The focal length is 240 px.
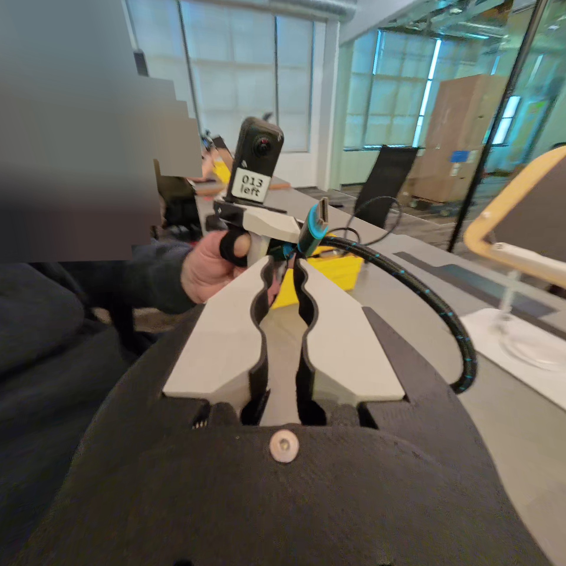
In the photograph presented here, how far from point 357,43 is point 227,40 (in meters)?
2.33

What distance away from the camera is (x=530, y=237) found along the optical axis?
0.38 meters

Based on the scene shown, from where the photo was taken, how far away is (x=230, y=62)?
13.419ft

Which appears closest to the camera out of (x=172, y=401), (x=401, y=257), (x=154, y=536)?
(x=154, y=536)

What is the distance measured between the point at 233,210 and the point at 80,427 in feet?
0.71

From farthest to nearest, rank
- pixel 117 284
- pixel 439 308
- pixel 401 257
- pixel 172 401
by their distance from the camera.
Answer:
pixel 401 257, pixel 117 284, pixel 439 308, pixel 172 401

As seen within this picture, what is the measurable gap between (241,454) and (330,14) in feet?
18.66

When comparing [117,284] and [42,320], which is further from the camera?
[117,284]

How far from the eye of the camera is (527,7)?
2415mm

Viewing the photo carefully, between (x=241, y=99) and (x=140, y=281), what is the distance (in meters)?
5.33

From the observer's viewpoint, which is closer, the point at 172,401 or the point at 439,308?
the point at 172,401

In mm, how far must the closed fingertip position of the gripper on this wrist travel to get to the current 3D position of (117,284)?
318

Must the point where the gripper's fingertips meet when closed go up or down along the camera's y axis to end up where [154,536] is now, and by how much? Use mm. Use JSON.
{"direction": "down", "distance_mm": 56}

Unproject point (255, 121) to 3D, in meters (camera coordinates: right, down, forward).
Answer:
(-0.027, -0.158, 0.233)

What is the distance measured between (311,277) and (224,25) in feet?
18.61

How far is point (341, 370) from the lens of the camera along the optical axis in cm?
7.0

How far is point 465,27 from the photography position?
4167mm

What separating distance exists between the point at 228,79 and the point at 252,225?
5443mm

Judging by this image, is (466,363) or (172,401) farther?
(466,363)

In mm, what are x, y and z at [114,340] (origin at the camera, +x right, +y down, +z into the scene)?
(-201, 69, 284)

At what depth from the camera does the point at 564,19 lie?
3.10 meters

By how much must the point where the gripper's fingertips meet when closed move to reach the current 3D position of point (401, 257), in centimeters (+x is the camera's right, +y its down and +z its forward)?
(38.9, -7.0, 62.8)

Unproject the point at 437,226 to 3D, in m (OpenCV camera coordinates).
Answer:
(2.053, -0.747, 3.159)

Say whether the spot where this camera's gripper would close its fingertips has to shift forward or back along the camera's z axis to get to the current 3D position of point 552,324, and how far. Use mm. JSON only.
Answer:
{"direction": "forward", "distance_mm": 337}

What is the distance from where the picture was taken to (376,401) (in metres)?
0.06

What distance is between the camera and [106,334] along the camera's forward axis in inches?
11.16

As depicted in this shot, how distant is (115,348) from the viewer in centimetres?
27.6
